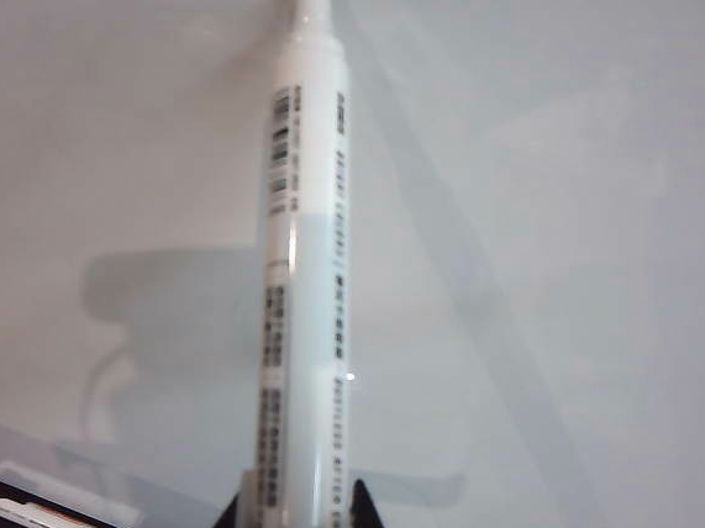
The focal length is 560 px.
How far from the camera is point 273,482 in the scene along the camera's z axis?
0.089 metres

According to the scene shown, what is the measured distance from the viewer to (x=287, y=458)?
0.090m

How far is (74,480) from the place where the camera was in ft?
1.099

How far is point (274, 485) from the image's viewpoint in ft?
0.290

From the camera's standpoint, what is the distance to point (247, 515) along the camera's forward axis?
86 mm

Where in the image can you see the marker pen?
(305, 289)

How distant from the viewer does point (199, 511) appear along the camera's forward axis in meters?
0.313

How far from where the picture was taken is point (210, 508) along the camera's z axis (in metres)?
0.309

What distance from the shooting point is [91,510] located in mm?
357

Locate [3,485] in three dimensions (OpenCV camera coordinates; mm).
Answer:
(-230, 146, 370)

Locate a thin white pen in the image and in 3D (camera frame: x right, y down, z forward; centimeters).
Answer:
(48, 523), at (-19.5, 16.7, 36.1)

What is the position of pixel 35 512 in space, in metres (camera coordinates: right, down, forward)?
(-0.205, 0.161, 0.363)
